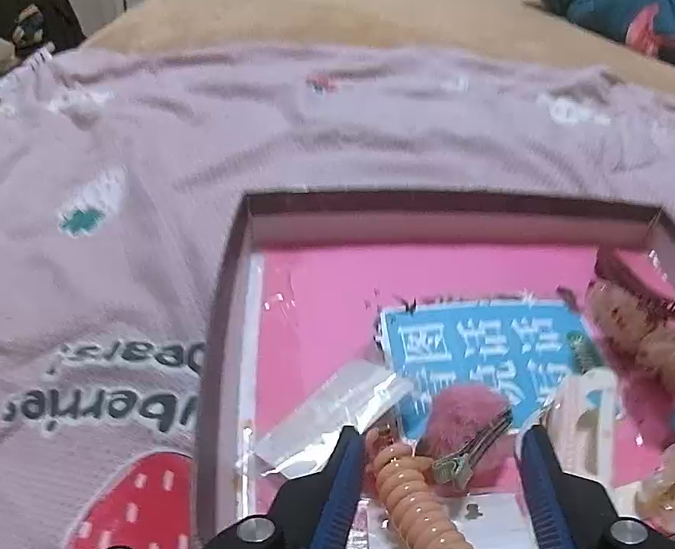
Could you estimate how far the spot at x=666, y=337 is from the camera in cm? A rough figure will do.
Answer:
21
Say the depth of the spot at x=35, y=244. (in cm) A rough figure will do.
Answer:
30
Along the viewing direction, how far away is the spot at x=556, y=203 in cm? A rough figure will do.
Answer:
30
